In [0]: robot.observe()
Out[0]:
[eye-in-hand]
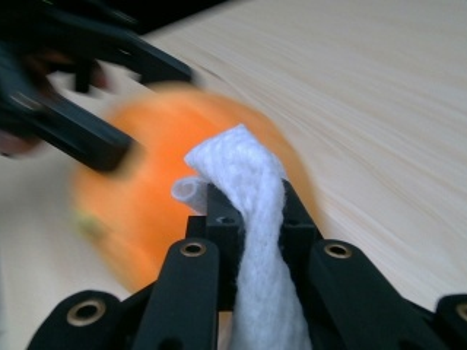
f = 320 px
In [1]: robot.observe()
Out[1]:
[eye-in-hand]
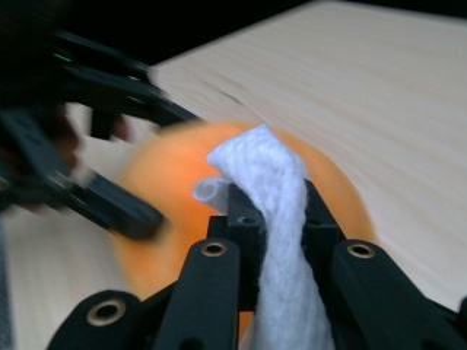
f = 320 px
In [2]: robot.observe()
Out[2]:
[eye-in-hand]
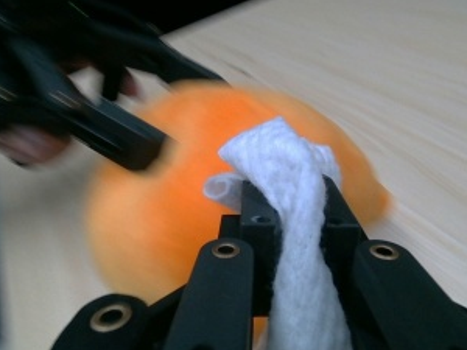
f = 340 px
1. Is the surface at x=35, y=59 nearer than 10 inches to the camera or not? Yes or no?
Yes.
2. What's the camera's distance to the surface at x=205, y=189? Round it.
4 inches.
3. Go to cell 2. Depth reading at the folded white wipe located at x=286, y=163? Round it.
3 inches.
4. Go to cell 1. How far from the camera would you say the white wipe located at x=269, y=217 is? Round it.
3 inches.
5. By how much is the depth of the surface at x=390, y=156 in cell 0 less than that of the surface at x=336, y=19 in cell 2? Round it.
7 inches.
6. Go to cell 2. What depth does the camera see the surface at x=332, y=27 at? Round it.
16 inches.
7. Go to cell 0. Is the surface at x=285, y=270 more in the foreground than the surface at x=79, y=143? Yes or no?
Yes.
